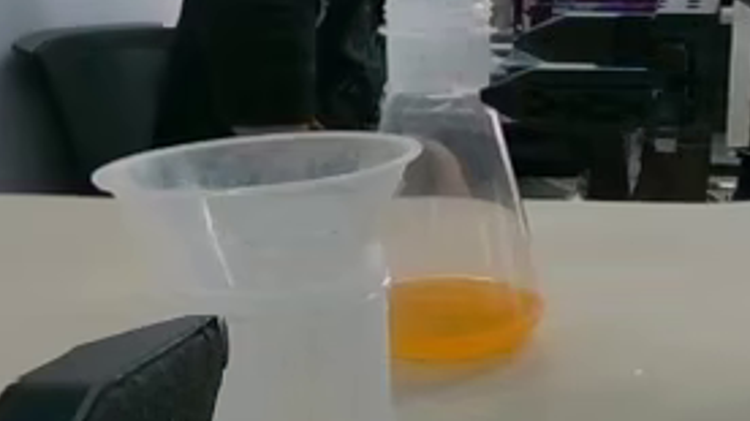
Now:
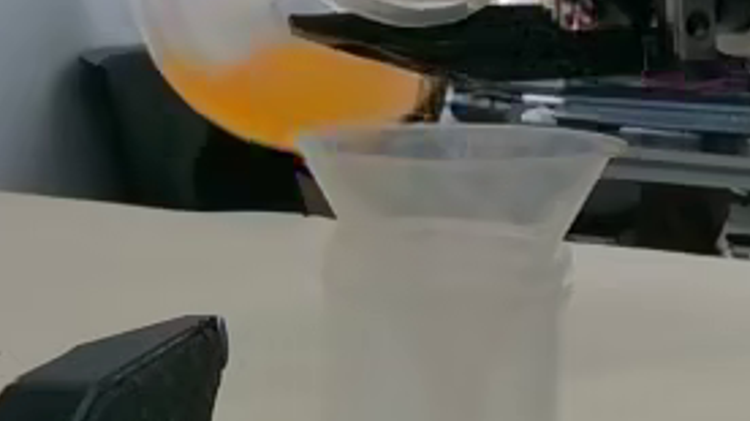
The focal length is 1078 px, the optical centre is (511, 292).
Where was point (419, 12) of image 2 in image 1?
moved
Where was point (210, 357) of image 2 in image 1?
on the gripper
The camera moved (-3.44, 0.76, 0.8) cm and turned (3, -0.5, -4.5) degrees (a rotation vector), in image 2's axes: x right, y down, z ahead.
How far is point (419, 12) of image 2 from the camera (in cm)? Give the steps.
In image 1: it moved, so can't triangulate
Depth by eye ≈ 21.3 cm
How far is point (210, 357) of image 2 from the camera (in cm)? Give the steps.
In image 1: it moves with the camera, so can't triangulate
Depth by eye ≈ 10.0 cm
